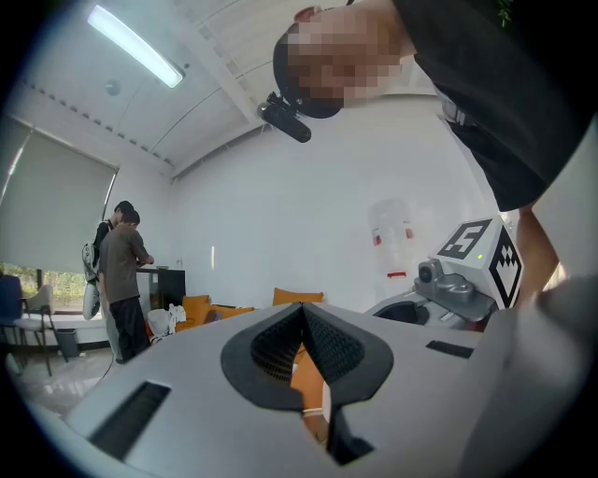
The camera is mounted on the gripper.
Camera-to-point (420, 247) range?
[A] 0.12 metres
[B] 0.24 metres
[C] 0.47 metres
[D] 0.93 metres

[D] 0.93 metres

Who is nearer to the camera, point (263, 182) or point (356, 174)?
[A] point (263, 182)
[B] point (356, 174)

[B] point (356, 174)

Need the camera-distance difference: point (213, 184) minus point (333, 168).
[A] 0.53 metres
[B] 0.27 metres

[A] 0.53 metres

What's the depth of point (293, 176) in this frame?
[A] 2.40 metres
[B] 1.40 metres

[B] 1.40 metres

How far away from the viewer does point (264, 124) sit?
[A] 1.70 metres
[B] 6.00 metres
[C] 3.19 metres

[A] 1.70 metres

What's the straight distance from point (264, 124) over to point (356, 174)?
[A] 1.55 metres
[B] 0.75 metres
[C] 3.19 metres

[A] 1.55 metres

